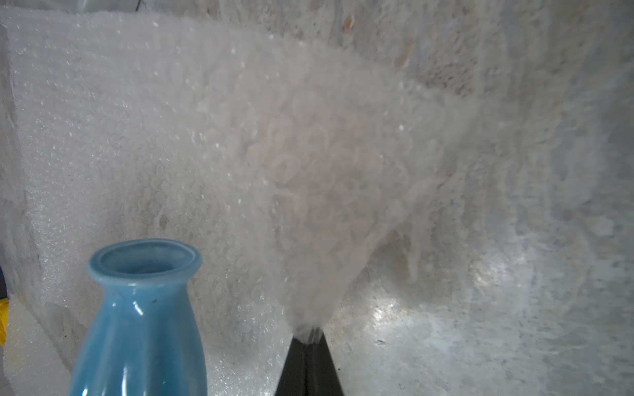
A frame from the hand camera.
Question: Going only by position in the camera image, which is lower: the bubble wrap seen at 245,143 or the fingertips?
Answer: the fingertips

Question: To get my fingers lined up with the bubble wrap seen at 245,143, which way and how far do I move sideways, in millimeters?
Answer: left 37

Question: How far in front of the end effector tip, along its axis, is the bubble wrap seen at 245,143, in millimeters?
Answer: 65

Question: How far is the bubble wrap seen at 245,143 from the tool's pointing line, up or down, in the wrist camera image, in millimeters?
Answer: up 62

